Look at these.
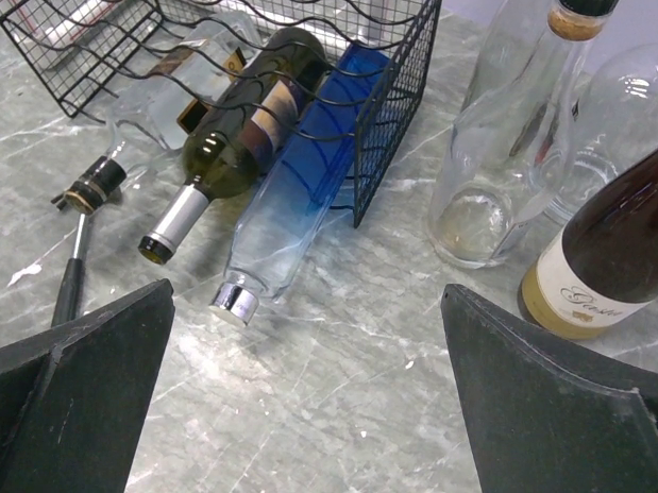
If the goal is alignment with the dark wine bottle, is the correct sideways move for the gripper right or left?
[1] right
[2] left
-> [1]
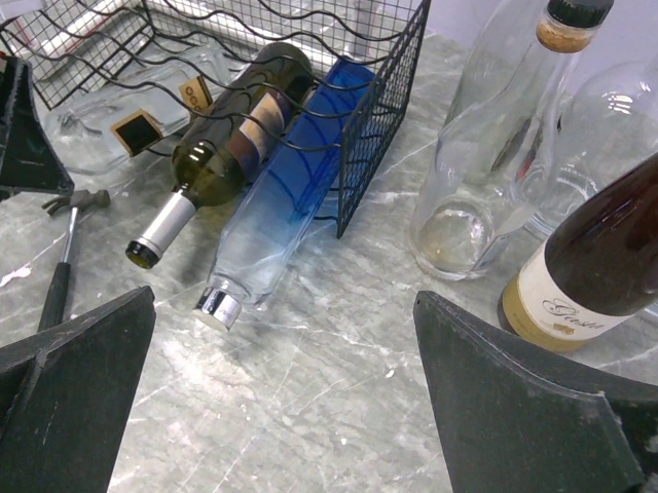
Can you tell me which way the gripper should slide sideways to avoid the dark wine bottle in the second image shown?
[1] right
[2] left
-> [2]
